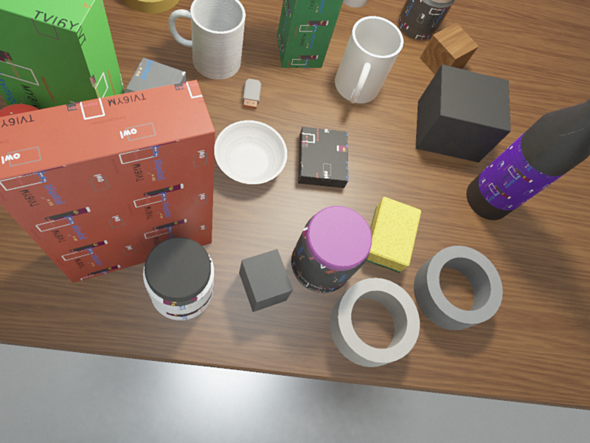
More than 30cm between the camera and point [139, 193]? Yes
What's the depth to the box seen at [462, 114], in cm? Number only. 72.9
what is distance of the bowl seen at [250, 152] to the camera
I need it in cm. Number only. 75.0
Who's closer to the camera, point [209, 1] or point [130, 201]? point [130, 201]
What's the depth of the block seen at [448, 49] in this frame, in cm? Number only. 82.7
